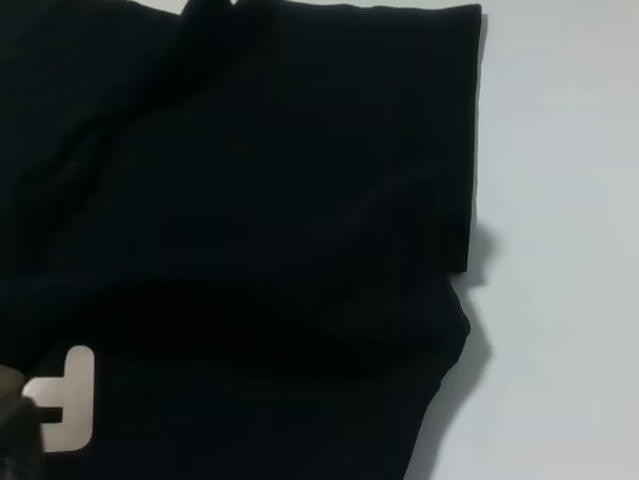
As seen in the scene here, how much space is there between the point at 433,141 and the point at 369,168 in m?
0.040

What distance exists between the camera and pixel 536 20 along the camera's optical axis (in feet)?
1.948

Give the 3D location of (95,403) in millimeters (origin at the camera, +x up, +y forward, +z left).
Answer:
(-78, 412, 107)

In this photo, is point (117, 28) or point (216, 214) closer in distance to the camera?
point (216, 214)

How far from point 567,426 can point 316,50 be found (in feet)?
0.963

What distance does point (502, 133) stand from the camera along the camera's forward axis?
52.6 cm

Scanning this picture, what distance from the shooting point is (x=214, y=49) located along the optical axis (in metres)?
0.561

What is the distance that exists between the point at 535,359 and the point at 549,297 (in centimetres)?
3.9

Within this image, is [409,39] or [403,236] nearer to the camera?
[403,236]

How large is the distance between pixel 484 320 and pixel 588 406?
67mm

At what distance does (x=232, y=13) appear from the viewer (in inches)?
22.75

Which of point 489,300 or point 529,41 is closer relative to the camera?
point 489,300

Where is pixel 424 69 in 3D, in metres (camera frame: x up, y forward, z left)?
(0.110, 0.544, -0.068)

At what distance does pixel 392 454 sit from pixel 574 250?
160 millimetres

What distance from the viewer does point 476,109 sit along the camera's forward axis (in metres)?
0.542

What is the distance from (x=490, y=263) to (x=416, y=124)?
9.7cm

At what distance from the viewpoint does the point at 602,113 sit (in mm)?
527

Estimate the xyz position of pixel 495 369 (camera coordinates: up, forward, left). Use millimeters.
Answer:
(-64, 421, -88)

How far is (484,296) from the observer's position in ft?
1.476

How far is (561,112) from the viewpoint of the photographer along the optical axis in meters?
0.532

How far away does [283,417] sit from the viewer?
398mm
